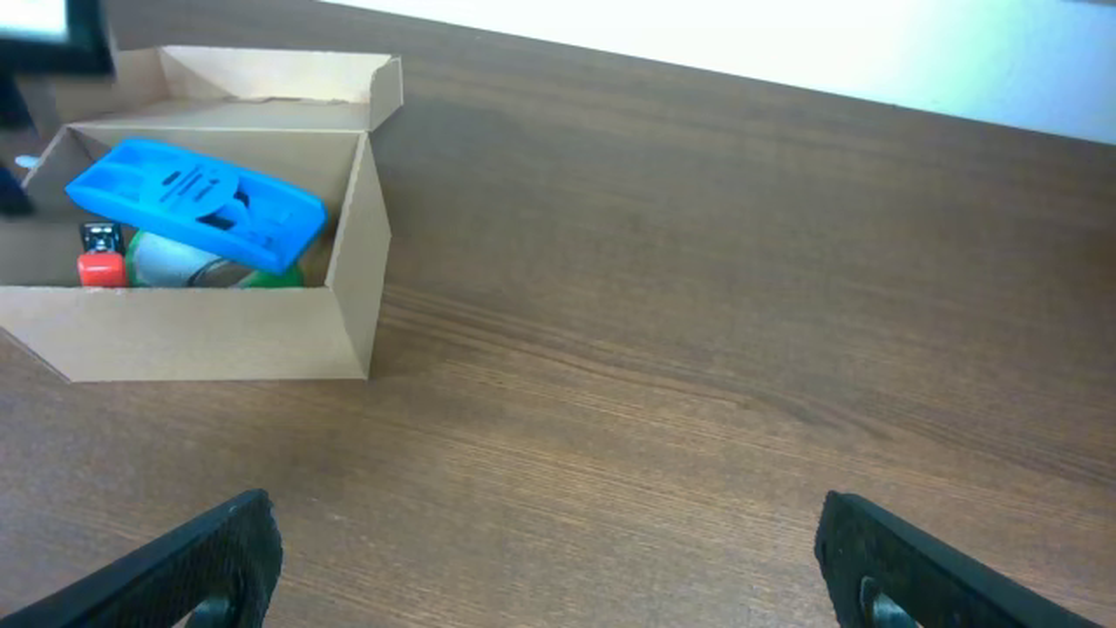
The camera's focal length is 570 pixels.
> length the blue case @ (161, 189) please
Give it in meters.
That's around 0.144 m.
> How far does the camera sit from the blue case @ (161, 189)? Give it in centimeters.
Maybe 33.3 cm.
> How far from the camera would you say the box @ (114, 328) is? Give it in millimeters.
320 mm.
